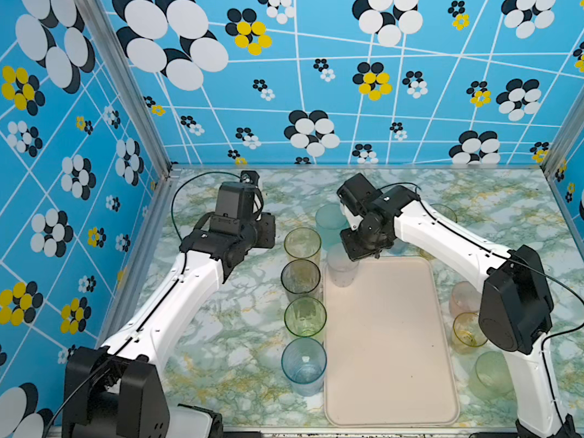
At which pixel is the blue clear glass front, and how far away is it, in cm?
(303, 365), 85.5 cm
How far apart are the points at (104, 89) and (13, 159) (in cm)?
32.3
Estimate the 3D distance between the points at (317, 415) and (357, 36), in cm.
84.0
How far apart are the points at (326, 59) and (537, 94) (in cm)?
57.3
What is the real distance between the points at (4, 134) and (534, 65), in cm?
113.1
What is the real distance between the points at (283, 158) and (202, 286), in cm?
75.1
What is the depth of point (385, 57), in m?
0.997
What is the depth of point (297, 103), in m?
1.104
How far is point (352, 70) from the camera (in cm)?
102.8
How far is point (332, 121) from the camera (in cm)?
115.8
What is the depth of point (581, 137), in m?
1.109
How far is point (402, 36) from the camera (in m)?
0.962
